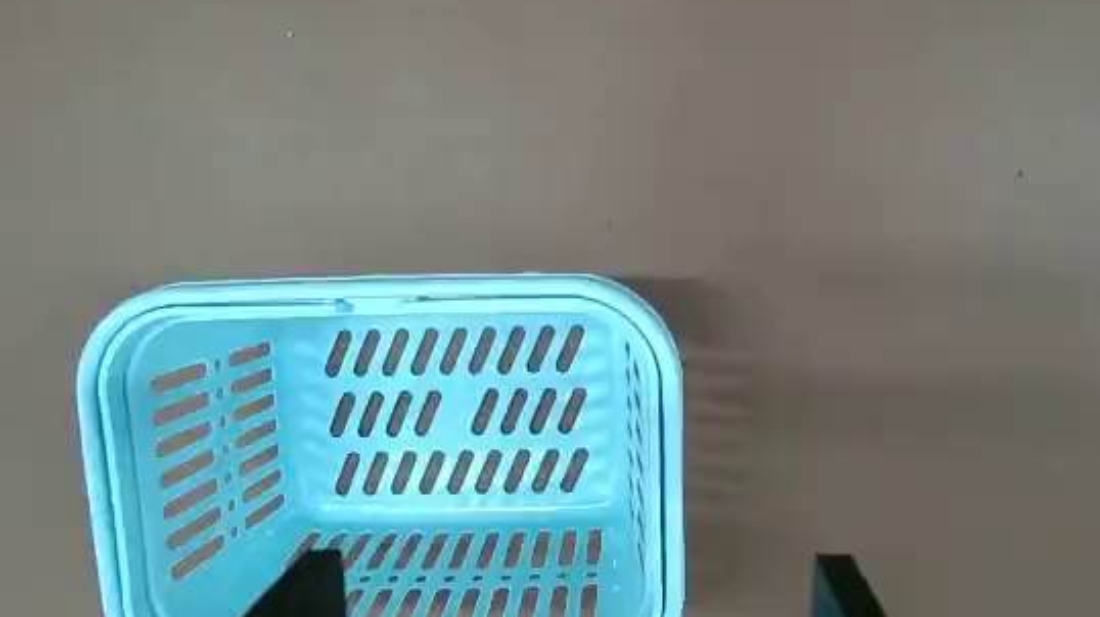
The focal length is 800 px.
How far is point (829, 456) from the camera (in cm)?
60.2
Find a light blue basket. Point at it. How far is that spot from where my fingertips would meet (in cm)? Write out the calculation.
Where the fingertips would meet: pixel (583, 566), depth ≈ 15.6 cm
Light blue basket: pixel (469, 436), depth ≈ 60.4 cm
Forward = object depth - fingertip depth = 60.4 - 15.6 = 44.8 cm
Right of the fingertips ≈ -11.0 cm
Down from the fingertips ≈ 4.6 cm
Total distance = √(forward² + right² + down²) = √(44.8² + (-11.0)² + 4.6²) = 46.4 cm
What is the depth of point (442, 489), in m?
0.612
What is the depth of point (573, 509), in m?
0.609
